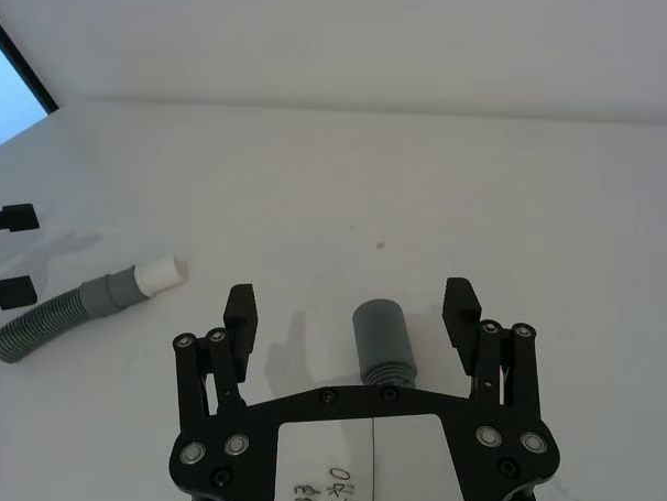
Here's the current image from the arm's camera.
**Tell me how far into the scene point (94, 341) sits, measured from the camera.**
approximately 0.308 m

**camera to point (95, 392) distance pls**
approximately 0.282 m

**how far away is point (127, 325) from the camera in this shot**
approximately 0.309 m

**Estimate the depth separation of point (131, 54) relative to point (590, 130).**
approximately 0.164 m

**Not the pixel distance, the real one: how far is point (590, 130) from point (95, 392)?**
approximately 0.435 m

**Looking at this photo, what's the depth of point (243, 80)?**
approximately 0.499 m

**Give the depth of point (644, 23) relative to the camera.**
approximately 0.319 m

**Give an estimate of the distance between point (94, 341) and point (644, 23).**
approximately 0.466 m

